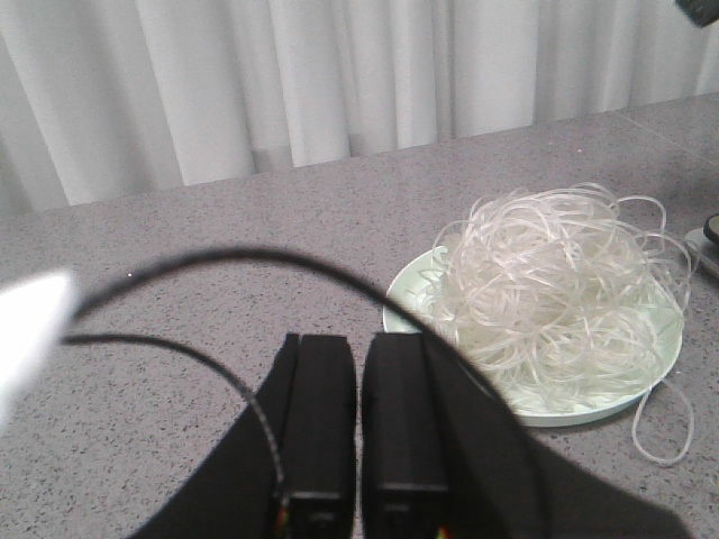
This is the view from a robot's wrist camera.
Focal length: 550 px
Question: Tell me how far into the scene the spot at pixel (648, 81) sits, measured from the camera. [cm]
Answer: Roughly 73.1 centimetres

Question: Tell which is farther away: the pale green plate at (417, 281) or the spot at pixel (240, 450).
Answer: The pale green plate at (417, 281)

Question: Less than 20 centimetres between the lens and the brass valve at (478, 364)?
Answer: This image doesn't seem to have a brass valve in it.

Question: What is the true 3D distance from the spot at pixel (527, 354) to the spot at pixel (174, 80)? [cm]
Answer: Roughly 46.4 centimetres

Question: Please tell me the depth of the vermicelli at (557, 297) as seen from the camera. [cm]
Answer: Roughly 30.5 centimetres

